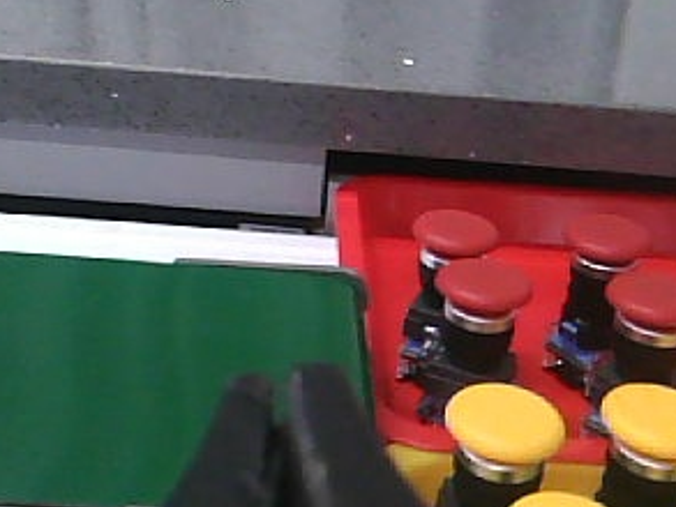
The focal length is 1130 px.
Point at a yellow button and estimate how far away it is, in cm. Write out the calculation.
Pixel: (501, 422)
Endpoints: (449, 405), (560, 442)
Apparent size = sqrt((560 - 449)^2 + (442 - 405)^2) = 117 px
True size ≈ 3.6 cm
Distance = focal length * true size / apparent size = 1130 * 3.6 / 117 = 34.8 cm
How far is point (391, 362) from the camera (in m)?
0.528
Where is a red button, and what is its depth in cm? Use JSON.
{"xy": [656, 300], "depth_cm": 44.4}
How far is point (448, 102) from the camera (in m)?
0.611
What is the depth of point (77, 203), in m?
0.660
